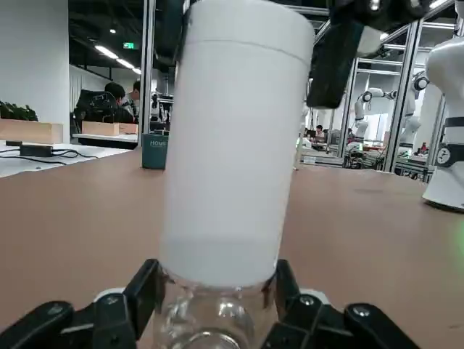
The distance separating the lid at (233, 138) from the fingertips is 0.080 m.
